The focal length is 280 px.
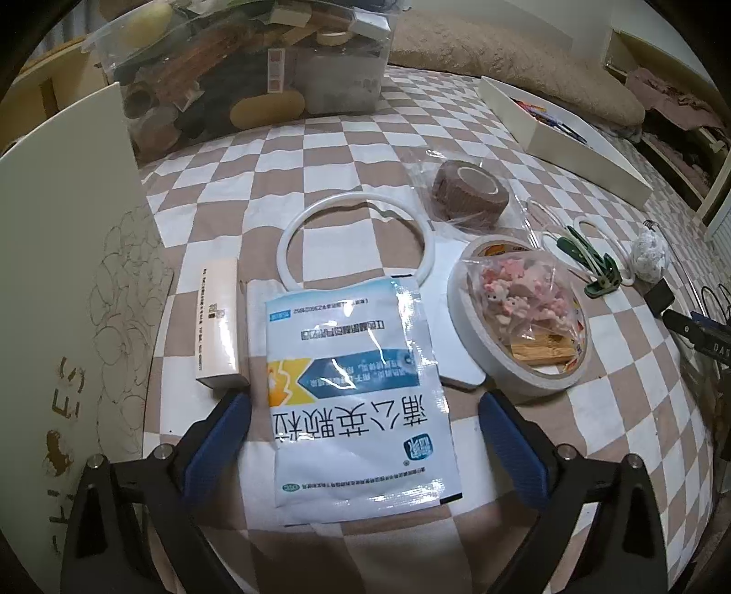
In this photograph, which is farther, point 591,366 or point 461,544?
point 591,366

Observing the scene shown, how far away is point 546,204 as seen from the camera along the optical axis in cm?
20.0

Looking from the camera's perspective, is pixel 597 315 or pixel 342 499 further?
pixel 597 315

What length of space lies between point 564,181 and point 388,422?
0.342 metres

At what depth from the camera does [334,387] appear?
9.8 cm

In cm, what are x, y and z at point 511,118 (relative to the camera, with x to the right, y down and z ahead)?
(22.0, -28.8, 29.7)

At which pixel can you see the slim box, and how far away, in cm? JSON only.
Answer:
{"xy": [218, 329], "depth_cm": 9.6}

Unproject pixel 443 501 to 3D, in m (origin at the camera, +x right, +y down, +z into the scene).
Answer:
(0.029, 0.068, 0.081)

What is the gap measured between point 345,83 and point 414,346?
0.323 metres

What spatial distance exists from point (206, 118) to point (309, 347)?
31.1cm

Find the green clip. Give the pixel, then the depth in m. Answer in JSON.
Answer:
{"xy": [590, 264], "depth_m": 0.149}

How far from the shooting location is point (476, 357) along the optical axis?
0.110 m

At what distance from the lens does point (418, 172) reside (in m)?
0.189

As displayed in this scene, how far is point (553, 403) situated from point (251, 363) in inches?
5.44

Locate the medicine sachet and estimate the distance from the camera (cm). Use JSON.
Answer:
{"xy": [354, 397], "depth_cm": 9.6}

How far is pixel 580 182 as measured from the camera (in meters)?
0.260

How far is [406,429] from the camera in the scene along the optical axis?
9.1 centimetres

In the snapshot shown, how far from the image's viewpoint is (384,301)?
0.114 metres

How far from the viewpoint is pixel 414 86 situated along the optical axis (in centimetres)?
37.6

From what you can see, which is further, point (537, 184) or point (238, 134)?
point (238, 134)
